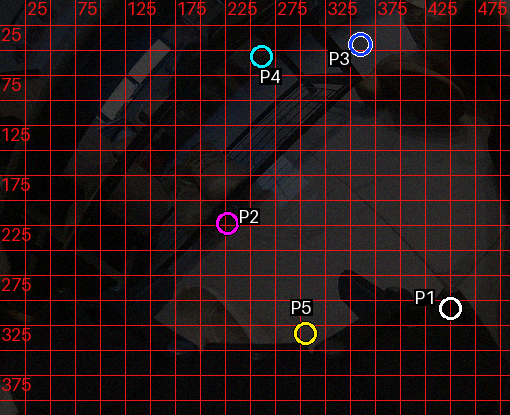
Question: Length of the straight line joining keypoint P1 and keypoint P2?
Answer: 0.495 m

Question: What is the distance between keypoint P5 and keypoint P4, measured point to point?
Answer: 2.682 m

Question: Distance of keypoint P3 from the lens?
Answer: 0.715 m

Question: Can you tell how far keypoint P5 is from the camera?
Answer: 0.236 m

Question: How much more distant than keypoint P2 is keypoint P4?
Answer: 1.785 m

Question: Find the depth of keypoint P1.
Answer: 0.067 m

